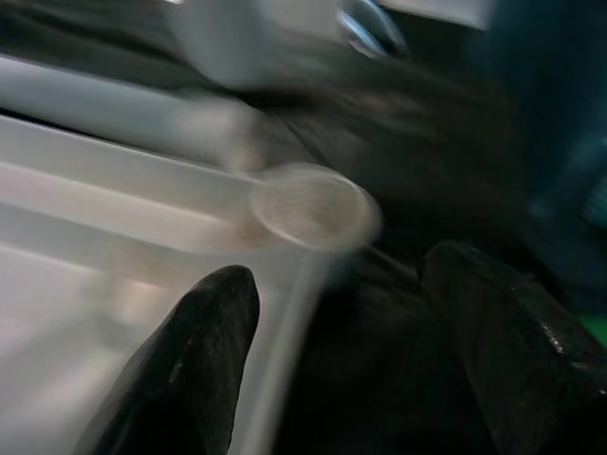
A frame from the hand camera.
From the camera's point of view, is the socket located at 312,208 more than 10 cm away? yes
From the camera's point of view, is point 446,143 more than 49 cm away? no
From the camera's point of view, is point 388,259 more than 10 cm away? yes
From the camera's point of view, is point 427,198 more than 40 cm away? no
